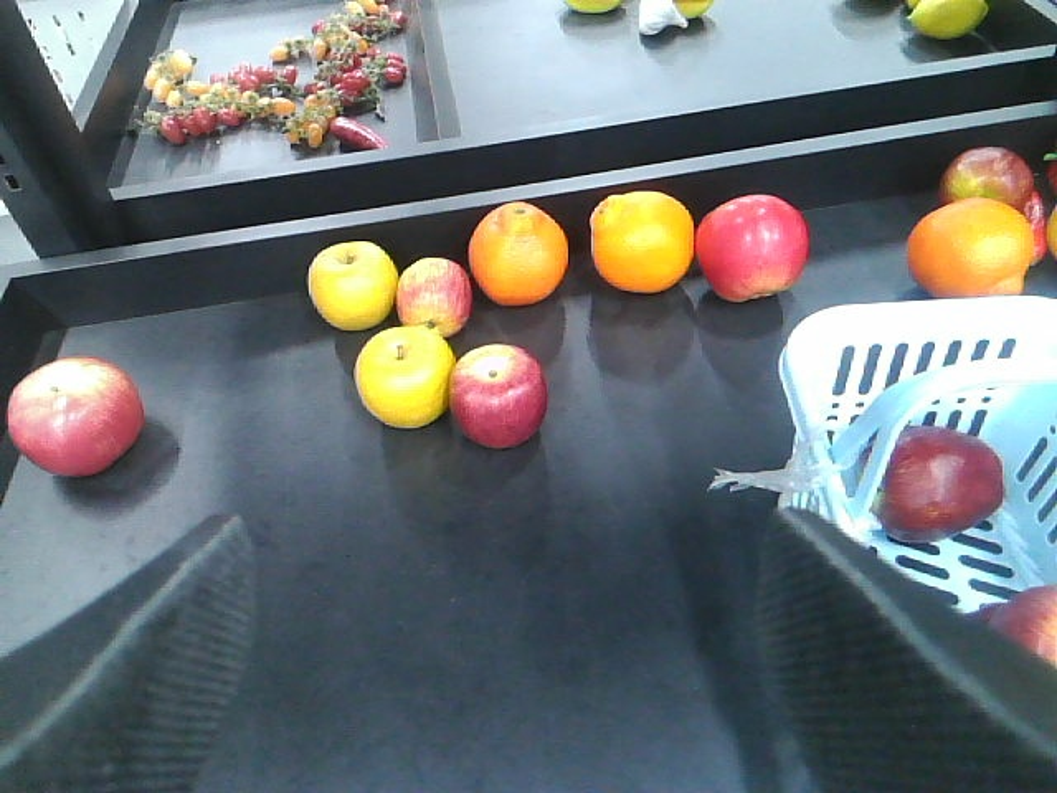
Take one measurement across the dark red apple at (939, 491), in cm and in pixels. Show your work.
Real span ~ 7.1 cm
Endpoints: (939, 427), (939, 539)
Span in the image = 539 - 427 = 112 px
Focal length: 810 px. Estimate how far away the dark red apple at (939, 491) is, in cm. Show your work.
Depth = focal length * real span / span in the image = 810 * 7.1 / 112 = 51.3 cm
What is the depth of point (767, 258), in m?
0.682
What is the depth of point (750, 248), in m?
0.683
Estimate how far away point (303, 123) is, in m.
0.994
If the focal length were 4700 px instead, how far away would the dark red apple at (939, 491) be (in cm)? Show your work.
Depth = focal length * real span / span in the image = 4700 * 7.1 / 112 = 297.9 cm
